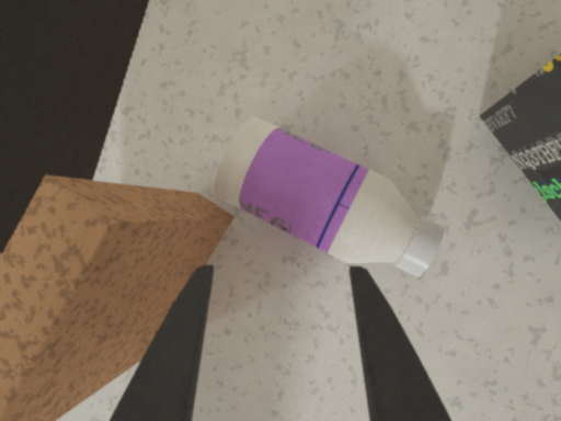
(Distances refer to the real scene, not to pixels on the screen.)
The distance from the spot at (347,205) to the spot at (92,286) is 4.6 inches.
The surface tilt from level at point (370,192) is 33 degrees.
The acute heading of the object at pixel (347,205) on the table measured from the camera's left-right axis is 26 degrees.
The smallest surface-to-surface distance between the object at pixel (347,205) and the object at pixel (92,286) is 0.3 inches.
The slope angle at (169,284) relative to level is 90 degrees.
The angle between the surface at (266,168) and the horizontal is 4 degrees.
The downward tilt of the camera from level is 80 degrees.
